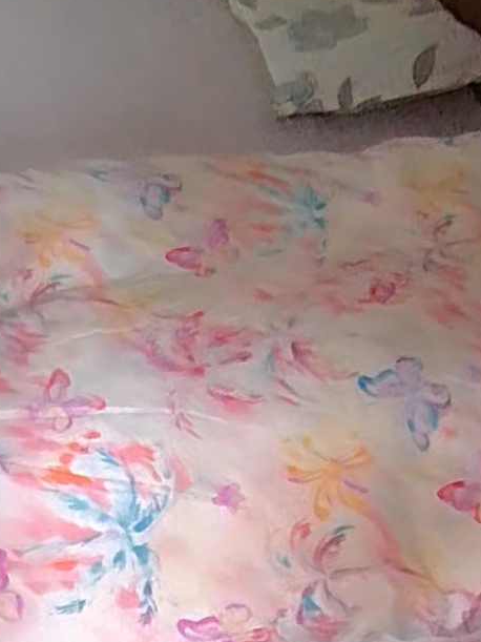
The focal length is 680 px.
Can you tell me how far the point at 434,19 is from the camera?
122.1 centimetres

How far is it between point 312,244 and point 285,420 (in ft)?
0.707

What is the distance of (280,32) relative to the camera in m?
1.331

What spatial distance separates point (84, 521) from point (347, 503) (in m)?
0.201

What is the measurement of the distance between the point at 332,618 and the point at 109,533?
0.184 m

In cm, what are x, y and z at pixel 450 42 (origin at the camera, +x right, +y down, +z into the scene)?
(35.7, -47.2, 119.3)

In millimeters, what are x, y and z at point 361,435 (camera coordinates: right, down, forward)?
(99, 93, 550)

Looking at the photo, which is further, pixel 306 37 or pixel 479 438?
pixel 306 37

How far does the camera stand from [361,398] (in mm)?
568

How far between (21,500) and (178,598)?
13.8cm

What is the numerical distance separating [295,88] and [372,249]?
59.2cm

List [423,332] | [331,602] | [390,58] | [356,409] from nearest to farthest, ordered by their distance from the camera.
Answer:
1. [331,602]
2. [356,409]
3. [423,332]
4. [390,58]

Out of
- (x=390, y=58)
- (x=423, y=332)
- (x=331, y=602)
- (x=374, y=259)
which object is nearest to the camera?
(x=331, y=602)

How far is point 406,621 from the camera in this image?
54.7cm

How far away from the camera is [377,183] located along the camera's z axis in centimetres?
75.3

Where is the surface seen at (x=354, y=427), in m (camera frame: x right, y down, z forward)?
(0.093, 0.087, 0.552)

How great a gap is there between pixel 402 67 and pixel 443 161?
0.517 metres

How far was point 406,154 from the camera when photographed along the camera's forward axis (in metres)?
0.783

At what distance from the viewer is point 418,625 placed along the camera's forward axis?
1.817 ft

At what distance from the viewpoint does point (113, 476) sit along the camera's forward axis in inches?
20.39

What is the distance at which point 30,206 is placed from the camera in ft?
2.235

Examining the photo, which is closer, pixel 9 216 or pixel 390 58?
pixel 9 216

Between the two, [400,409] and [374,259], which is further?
[374,259]
